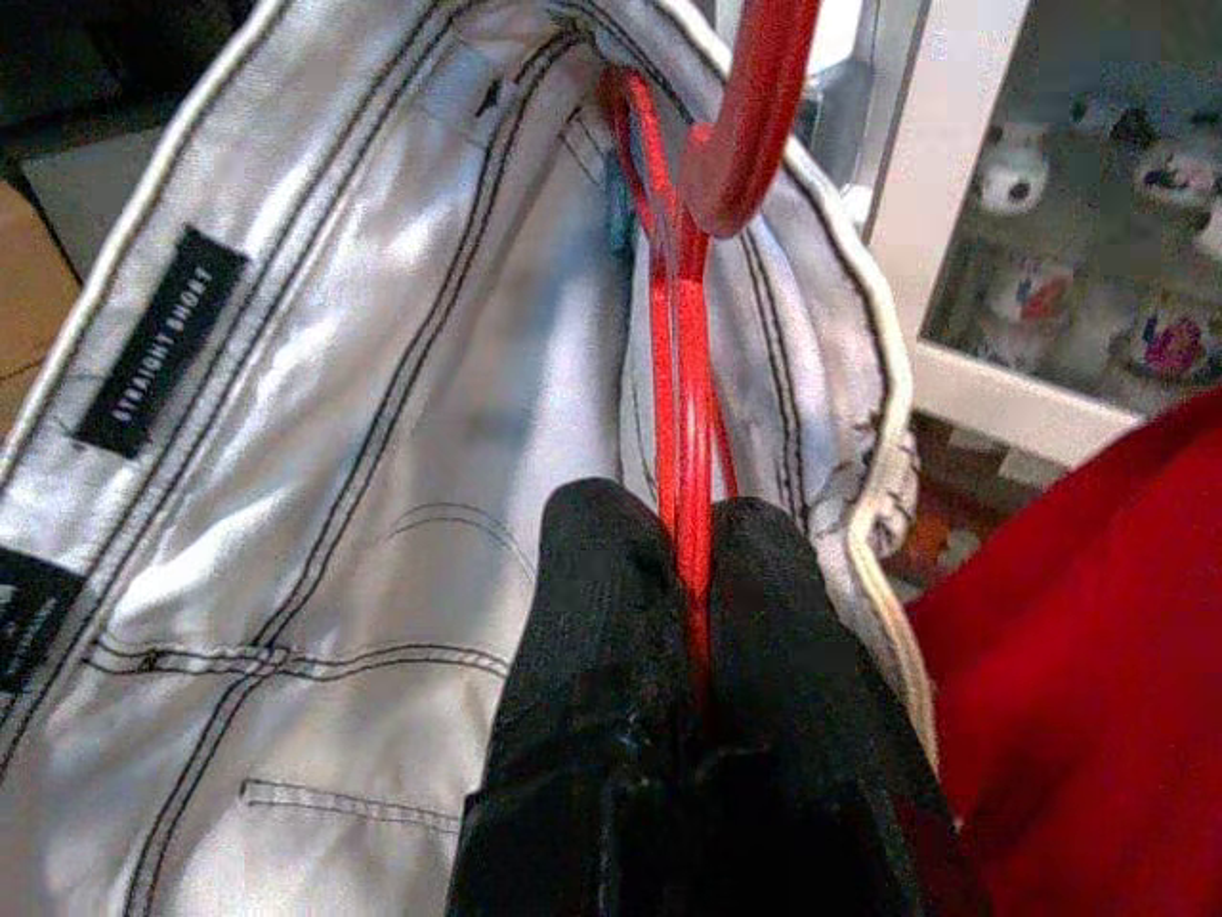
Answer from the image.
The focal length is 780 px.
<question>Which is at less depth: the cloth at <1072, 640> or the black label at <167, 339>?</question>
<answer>I'd say the black label.</answer>
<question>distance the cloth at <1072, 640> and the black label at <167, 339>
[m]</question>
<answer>About 0.264 m apart.</answer>
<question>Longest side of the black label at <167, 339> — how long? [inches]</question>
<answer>My estimate is 1.7 in.</answer>
